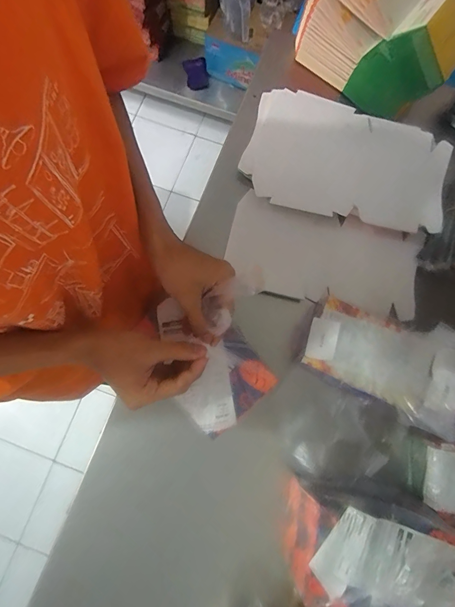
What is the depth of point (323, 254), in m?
0.570
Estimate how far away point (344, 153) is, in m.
0.580
